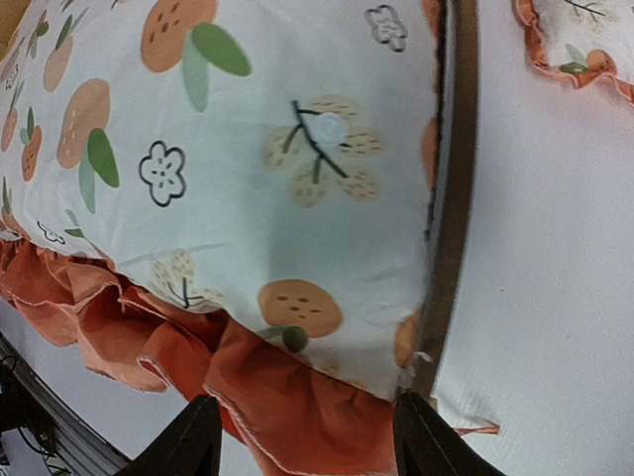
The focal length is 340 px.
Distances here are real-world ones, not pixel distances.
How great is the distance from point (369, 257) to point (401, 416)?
56 millimetres

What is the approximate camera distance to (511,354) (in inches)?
8.24

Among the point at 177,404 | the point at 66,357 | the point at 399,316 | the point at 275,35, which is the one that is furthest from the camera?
the point at 66,357

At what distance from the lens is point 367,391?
0.145 m

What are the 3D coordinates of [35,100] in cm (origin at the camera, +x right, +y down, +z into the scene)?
(-16.2, -8.1, 14.4)

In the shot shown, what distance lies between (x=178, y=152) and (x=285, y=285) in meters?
0.061

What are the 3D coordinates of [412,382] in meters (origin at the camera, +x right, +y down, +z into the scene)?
(0.044, 0.062, 0.134)

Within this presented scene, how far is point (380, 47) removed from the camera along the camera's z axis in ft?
0.361

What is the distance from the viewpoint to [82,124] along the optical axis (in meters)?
0.123

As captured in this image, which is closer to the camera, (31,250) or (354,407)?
(354,407)

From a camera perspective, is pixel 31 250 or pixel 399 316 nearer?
pixel 399 316

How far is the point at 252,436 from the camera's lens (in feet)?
0.405

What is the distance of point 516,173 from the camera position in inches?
8.56

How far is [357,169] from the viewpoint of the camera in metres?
0.113

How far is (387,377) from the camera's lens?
0.139 meters

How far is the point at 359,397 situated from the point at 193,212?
0.108 meters

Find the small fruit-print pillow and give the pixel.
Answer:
[584, 40]

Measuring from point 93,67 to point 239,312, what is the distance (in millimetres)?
128
